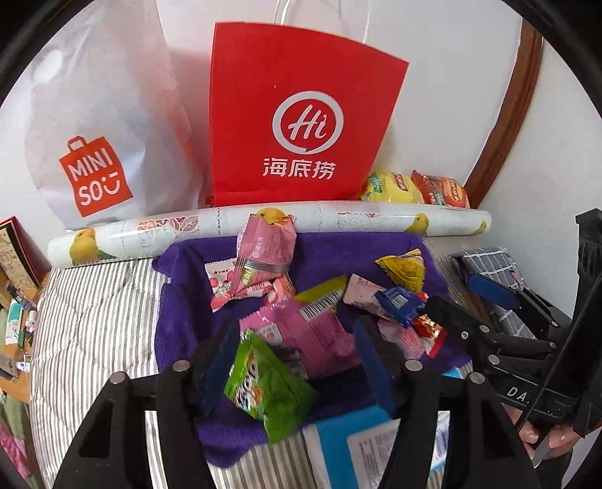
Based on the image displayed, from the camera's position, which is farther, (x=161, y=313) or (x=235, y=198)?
(x=235, y=198)

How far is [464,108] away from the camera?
34.4cm

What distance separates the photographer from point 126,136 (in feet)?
0.519

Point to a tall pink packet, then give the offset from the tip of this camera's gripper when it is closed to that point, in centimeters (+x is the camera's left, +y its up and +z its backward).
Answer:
(267, 245), offset (2.6, 4.9, -7.6)

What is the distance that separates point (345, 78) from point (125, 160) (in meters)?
0.255

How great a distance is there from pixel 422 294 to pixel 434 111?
1.299ft

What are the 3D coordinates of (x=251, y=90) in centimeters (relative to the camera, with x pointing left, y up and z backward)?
(4.7, 17.7, -18.8)

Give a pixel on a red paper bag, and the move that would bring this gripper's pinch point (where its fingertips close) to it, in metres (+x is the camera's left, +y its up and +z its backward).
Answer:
(301, 124), offset (-0.005, 0.192, -0.103)

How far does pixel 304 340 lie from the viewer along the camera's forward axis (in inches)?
6.60

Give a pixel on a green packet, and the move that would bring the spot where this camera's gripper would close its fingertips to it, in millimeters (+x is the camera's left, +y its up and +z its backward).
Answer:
[267,384], offset (21, -52, -15)

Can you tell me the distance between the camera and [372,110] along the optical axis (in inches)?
9.07

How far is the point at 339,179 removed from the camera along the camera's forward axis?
309 mm

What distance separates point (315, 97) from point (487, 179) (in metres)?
0.612

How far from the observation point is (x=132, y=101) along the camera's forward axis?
13.4cm

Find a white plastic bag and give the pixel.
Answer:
(98,151)

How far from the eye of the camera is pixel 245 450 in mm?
149

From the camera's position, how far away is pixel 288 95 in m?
0.201

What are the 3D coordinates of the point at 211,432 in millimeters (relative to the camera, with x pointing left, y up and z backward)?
(64, -128, -129)

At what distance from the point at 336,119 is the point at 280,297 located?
0.214 meters

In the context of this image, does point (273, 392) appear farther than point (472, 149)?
No

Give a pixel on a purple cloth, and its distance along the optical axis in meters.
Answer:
(327, 256), 0.301 meters

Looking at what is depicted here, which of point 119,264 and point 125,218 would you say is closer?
point 125,218
